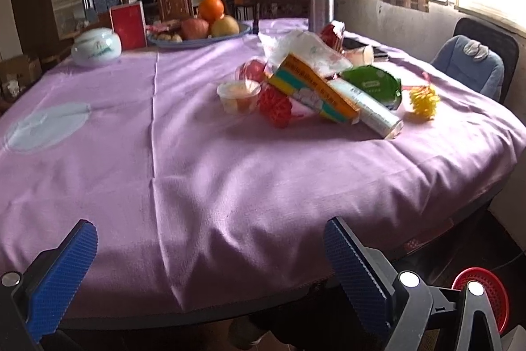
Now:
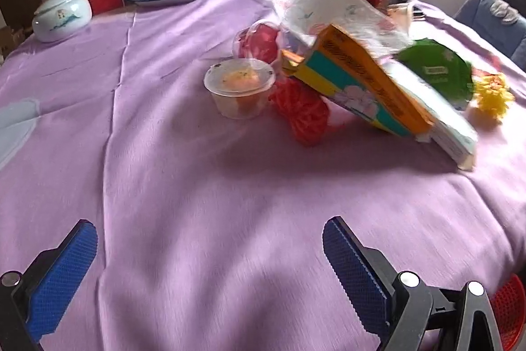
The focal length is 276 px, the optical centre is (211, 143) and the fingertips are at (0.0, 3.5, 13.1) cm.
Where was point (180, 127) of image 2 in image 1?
[200, 118]
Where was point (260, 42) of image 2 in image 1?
[253, 71]
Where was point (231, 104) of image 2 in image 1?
[233, 107]
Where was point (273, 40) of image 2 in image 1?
[262, 70]
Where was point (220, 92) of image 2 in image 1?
[226, 95]
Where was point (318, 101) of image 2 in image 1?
[284, 98]
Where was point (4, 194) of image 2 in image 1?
[67, 153]
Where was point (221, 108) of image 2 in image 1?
[226, 109]
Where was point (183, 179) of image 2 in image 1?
[203, 140]
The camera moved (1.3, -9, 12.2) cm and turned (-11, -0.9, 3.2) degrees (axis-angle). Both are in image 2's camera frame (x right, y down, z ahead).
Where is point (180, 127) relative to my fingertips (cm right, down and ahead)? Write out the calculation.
Same point in image 1: (200, 118)
Lens distortion: small
Corrected for the turn = (200, 118) rotated by (11, 0.9, -3.2) degrees = (201, 64)
Parallax in y = 64 - 127 = -63 px
Pixels from centre = 64 - 143 = -79 px
Depth = (focal length · move down - pixels from centre · move ahead) / parallax = (276 · (-9) - (-79) · 12.2) / (-63) = (-2484 - (-963.8)) / (-63) = -1520.2 / (-63) = 24.1 cm
Right of the camera = (x - centre x) · depth / focal length = (180 - 211) · 24.1 / 276 = -2.7 cm
Down from the camera = (y - centre y) · depth / focal length = (127 - 143) · 24.1 / 276 = -1.4 cm
From the fingertips = (right, down, depth) - fingertips = (-2.7, -1.4, 24.1) - (0.0, 3.5, 13.1) = (-2.7, -4.9, 11.0) cm
Between the fingers? no
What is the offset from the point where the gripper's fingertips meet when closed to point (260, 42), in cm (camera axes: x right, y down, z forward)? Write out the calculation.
Same point in image 1: (253, 71)
Lens distortion: small
Corrected for the turn = (253, 71) rotated by (11, 0.9, -3.2) degrees = (255, 8)
Parallax in y = 8 - 42 = -34 px
Pixels from centre = 8 - 143 = -135 px
Depth = (focal length · move down - pixels from centre · move ahead) / parallax = (276 · (-9) - (-135) · 12.2) / (-34) = (-2484 - (-1647)) / (-34) = -837 / (-34) = 24.6 cm
Right of the camera ≈ 4.6 cm
Down from the camera ≈ -9.6 cm
From the fingertips = (right, down, depth) - fingertips = (4.6, -9.6, 24.6) - (0.0, 3.5, 13.1) = (4.6, -13.1, 11.5) cm
Between the fingers? no
